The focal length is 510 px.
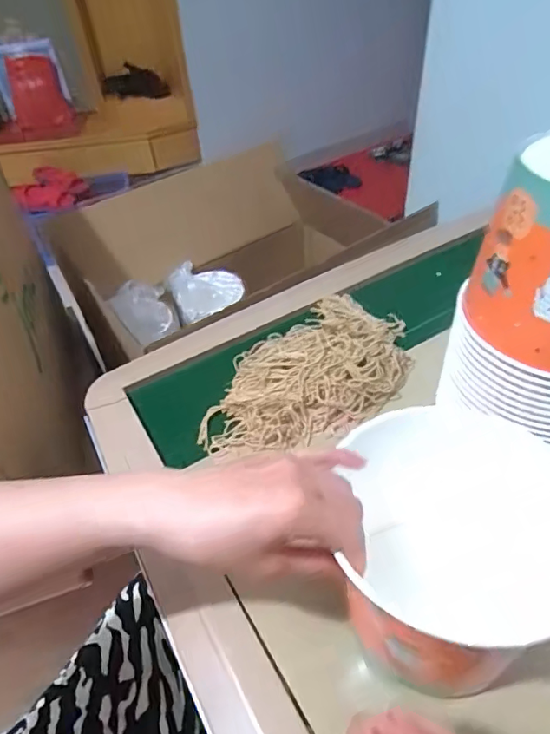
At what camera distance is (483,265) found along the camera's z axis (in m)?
0.40

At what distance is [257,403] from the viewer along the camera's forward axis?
547 mm

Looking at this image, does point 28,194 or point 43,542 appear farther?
point 28,194

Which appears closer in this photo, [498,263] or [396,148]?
[498,263]

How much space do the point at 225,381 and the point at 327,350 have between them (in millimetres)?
150

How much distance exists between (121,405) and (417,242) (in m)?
0.49

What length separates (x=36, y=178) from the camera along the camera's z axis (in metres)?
2.30

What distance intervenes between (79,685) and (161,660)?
0.275 feet

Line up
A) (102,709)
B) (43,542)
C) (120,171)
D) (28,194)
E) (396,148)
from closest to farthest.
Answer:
1. (43,542)
2. (102,709)
3. (28,194)
4. (120,171)
5. (396,148)

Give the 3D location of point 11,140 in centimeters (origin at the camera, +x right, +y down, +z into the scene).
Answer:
(-119.6, -102.7, 229.6)

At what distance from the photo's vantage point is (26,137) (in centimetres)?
227.1

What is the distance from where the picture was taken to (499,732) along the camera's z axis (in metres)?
0.35

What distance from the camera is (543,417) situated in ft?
1.35

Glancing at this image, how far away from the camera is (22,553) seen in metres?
0.30

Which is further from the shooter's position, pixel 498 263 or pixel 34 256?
pixel 34 256

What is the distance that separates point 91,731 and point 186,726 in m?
0.09

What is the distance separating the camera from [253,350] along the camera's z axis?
23.40 inches

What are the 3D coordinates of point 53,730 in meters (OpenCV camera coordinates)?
(-0.208, 0.341, 0.474)

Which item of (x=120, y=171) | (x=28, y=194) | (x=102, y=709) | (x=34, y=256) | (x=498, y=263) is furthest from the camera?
(x=120, y=171)

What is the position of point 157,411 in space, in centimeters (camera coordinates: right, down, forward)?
(-14.1, 5.3, 60.5)

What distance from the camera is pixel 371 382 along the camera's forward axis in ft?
1.75

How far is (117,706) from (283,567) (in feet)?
1.12

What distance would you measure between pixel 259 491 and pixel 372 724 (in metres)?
0.12
